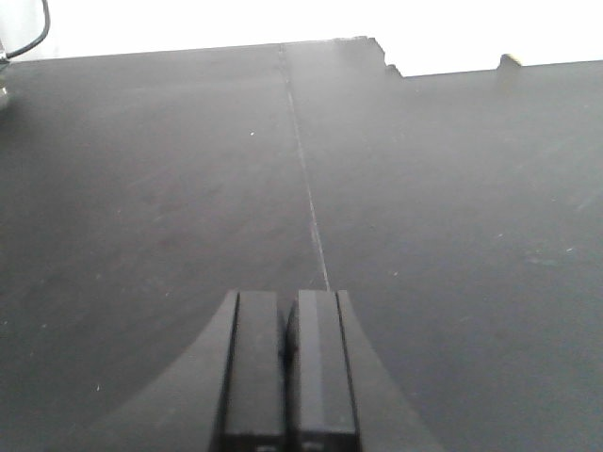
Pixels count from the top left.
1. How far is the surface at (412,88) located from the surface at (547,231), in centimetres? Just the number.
29.0
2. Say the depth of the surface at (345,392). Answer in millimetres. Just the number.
82
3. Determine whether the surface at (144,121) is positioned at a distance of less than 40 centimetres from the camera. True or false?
False.
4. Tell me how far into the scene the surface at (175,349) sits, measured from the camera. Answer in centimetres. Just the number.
27.6
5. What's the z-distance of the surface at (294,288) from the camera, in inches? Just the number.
12.2
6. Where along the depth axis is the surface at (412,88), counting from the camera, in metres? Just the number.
0.582
